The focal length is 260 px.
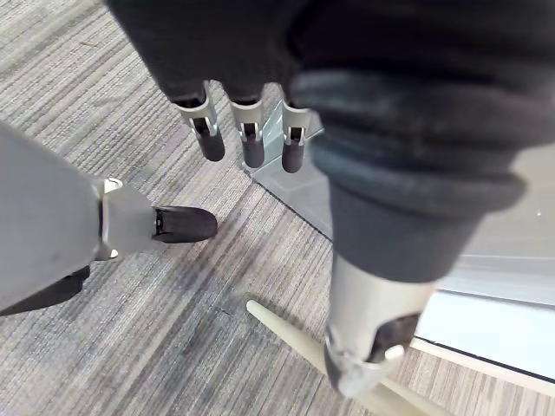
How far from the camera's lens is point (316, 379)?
0.59 meters

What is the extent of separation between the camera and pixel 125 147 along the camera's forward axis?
46.8 cm

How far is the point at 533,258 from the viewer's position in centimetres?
32.4

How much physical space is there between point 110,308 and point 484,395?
1.16 metres

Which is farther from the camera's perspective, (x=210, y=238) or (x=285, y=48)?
(x=210, y=238)

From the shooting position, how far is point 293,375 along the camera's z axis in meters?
0.56

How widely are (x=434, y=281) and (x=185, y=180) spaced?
1.631 feet

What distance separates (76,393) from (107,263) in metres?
0.20

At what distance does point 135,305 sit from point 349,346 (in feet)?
1.49

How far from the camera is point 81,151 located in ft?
1.45

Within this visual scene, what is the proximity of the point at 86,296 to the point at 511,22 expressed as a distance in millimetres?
547

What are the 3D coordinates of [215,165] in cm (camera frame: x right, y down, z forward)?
(-14.0, -10.0, 53.5)

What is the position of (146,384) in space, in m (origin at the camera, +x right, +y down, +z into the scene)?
(-0.235, 0.289, 0.447)

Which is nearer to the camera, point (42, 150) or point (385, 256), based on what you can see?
point (385, 256)

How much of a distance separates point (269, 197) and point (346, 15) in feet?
1.77

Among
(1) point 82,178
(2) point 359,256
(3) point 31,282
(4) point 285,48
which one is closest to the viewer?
(4) point 285,48

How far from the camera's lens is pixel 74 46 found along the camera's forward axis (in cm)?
45.6

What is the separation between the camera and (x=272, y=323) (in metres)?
0.44

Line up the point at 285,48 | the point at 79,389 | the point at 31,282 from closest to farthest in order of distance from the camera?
the point at 285,48 → the point at 31,282 → the point at 79,389

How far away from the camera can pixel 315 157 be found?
0.07 m

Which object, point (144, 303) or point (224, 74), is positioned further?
point (144, 303)

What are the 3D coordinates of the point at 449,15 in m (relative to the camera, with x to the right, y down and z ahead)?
(0.021, -0.025, 0.033)

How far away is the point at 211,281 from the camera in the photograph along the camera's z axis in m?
0.51
